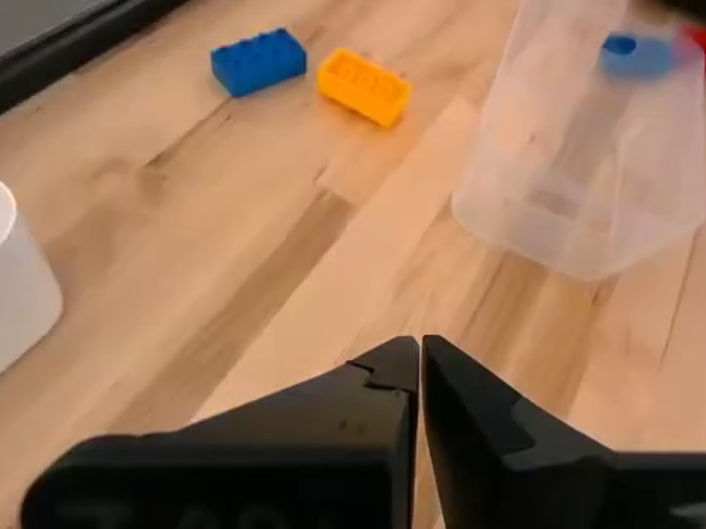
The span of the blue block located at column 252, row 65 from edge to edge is 4 cm.
